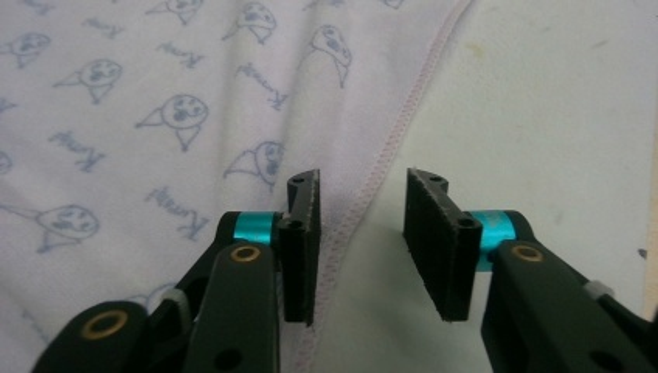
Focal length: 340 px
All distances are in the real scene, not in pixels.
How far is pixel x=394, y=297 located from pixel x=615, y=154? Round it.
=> Around 10 centimetres
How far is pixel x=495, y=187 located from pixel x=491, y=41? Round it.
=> Around 8 centimetres
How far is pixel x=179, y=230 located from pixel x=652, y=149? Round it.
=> Around 17 centimetres
